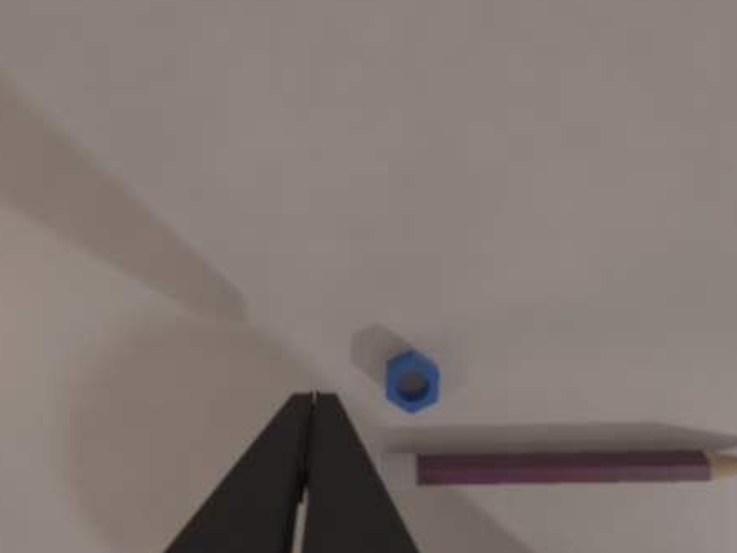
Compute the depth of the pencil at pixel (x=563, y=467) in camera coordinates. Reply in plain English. Roughly 6.4 in.
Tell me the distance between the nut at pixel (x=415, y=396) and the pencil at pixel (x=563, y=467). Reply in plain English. About 1.9 in apart.
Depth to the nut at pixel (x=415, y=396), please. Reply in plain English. Looks like 6.5 in.
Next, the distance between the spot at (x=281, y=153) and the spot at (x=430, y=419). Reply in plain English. I'd say 3.8 in.
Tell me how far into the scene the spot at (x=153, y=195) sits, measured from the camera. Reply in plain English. Estimated at 6.2 in.
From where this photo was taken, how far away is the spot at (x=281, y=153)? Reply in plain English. Close to 6.1 in.
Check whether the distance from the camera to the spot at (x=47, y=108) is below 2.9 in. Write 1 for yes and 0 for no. 0
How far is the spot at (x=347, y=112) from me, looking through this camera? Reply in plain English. It's about 6.0 in away.
